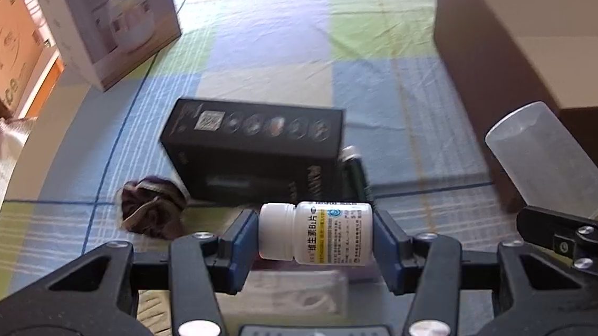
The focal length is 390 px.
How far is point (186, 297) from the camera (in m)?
0.071
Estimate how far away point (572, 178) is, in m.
0.172
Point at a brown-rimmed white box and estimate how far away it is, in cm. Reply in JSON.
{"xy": [596, 40], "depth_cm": 44.2}
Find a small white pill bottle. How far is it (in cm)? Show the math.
Pixel: (318, 233)
Endpoints: (314, 264), (316, 202)
Apparent size = sqrt((316 - 314)^2 + (264 - 202)^2) = 62 px
Physical size: about 2.3 cm
Depth = focal length * physical size / apparent size = 390 * 2.3 / 62 = 14.5 cm
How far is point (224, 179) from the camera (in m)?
0.280
